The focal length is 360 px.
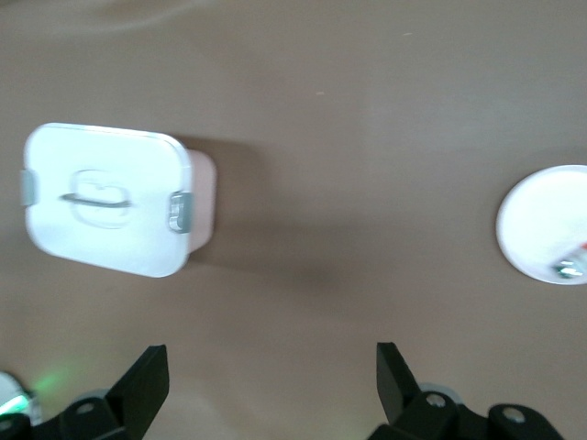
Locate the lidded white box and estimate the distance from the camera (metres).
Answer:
(102, 238), 0.614 metres

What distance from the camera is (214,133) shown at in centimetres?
69.2

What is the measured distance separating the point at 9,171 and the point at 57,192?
0.367 metres

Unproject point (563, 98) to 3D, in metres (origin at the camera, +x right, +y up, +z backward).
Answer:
(0.402, 0.185, -0.528)

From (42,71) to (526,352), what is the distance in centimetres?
111.8

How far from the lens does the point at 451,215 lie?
0.596m

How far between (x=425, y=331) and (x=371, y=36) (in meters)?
0.520

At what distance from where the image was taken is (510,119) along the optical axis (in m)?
0.551

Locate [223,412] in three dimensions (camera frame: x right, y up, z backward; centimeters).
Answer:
(-16.2, -42.6, -78.7)

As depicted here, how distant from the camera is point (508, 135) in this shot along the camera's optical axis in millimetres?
555

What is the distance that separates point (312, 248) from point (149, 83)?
46.8 centimetres

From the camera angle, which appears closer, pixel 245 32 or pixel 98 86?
pixel 245 32

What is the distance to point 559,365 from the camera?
1.914ft

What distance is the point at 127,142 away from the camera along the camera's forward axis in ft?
1.866

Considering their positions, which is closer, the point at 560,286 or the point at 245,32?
the point at 560,286

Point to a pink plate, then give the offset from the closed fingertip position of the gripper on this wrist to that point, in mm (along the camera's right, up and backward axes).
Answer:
(532, 230), offset (388, 45, -397)

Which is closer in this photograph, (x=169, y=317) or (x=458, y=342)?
(x=458, y=342)

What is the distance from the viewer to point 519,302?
0.586 meters

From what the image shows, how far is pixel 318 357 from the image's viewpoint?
702mm
